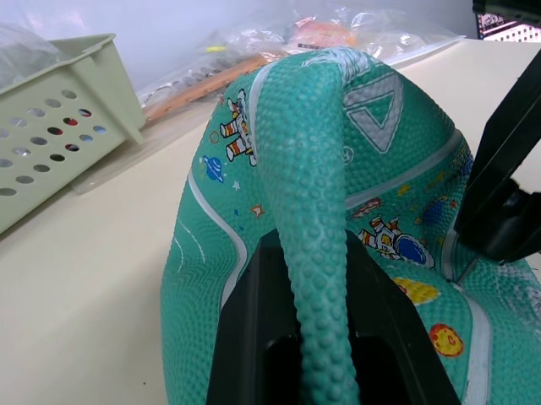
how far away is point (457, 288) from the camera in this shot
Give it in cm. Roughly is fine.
11 centimetres
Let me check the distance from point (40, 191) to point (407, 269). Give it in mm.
341 millimetres
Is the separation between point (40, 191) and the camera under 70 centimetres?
yep
